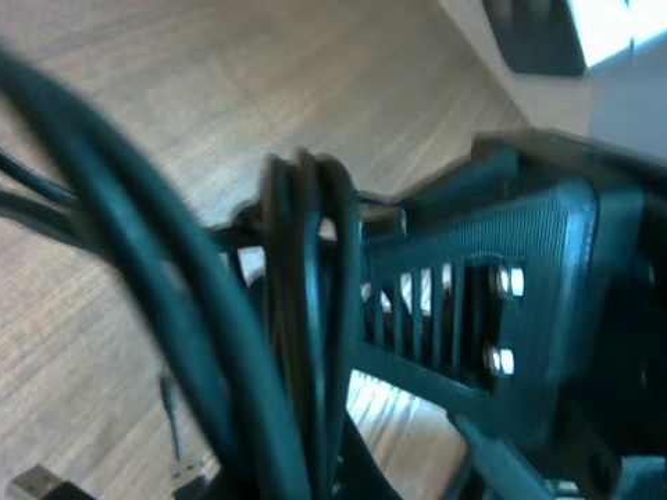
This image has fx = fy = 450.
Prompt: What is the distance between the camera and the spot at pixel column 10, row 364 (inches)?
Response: Around 9.6in.

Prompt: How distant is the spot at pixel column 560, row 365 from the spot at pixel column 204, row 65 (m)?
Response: roughly 0.393m

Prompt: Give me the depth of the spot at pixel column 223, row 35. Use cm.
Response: It's about 42.6cm away.

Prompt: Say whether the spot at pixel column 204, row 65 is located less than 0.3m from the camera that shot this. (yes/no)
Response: no

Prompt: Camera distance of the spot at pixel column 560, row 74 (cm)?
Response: The depth is 11.0cm.

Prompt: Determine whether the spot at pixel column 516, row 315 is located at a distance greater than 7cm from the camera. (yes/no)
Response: yes

